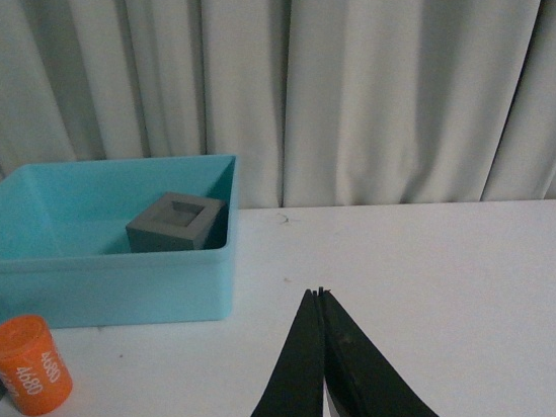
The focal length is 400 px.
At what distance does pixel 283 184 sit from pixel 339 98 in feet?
0.533

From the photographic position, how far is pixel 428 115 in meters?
0.566

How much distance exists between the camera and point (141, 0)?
46.9cm

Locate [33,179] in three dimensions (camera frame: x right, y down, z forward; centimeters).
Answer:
(-35.4, -4.2, 57.3)

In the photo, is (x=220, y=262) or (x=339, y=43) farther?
(x=339, y=43)

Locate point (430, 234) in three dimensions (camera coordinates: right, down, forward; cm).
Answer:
(21.7, 3.7, 57.6)

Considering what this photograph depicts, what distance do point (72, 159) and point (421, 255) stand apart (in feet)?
1.705

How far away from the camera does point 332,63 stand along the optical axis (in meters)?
0.506

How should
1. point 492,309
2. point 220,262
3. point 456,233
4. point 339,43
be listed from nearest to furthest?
1. point 220,262
2. point 492,309
3. point 339,43
4. point 456,233

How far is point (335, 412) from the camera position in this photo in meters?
0.083

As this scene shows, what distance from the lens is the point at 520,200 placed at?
64.8 centimetres

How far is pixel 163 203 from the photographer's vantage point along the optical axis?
49.9 cm

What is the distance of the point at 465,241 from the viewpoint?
22.08 inches

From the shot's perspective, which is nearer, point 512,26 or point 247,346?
point 247,346

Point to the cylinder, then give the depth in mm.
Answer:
[29,363], 316 mm

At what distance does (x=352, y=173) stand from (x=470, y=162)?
6.80 inches

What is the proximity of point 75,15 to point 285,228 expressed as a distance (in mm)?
381

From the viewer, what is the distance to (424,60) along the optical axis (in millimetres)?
523
